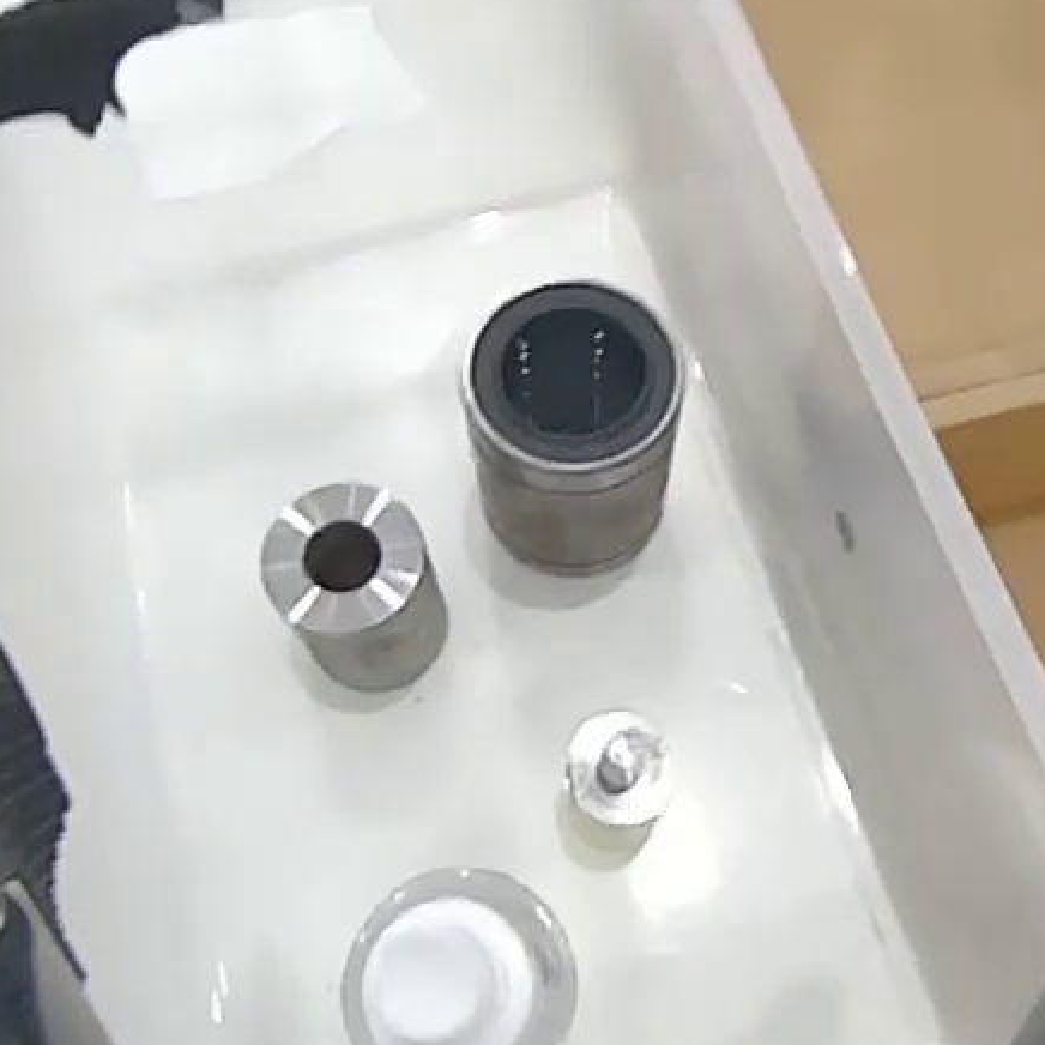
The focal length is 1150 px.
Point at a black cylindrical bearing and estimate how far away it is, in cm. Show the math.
Location: (571, 444)
Edge pixels: (468, 430), (677, 430)
Size in pixels = 677 − 468 = 209 px
Real size ≈ 4.6 cm
Distance = focal length × real size / size in pixels = 1150 × 4.6 / 209 = 25.3 cm
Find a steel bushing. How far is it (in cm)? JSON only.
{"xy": [355, 583], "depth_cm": 27.5}
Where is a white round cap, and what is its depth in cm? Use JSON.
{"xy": [456, 988], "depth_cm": 16.2}
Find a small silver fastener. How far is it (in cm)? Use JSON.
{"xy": [621, 772], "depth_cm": 25.4}
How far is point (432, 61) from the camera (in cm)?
30.2
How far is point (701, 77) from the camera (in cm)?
28.8
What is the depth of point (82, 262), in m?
0.328
